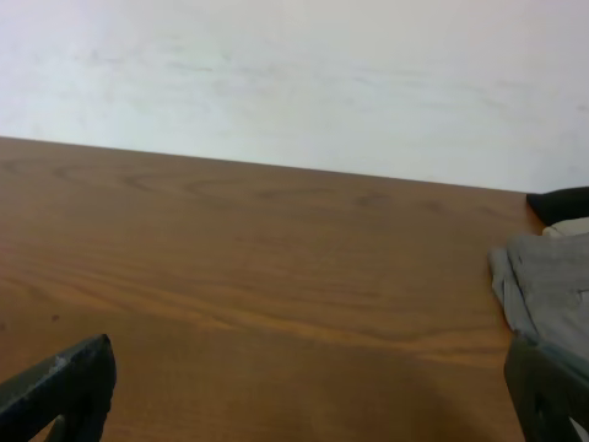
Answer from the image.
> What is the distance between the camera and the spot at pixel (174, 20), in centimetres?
53.1 cm
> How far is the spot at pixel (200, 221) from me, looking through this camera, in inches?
18.5 in
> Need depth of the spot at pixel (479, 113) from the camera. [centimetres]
51.5 cm
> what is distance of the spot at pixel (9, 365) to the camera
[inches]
11.5 in
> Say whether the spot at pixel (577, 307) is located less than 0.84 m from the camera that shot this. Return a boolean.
true
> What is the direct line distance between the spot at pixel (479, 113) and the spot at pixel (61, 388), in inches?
21.7 in
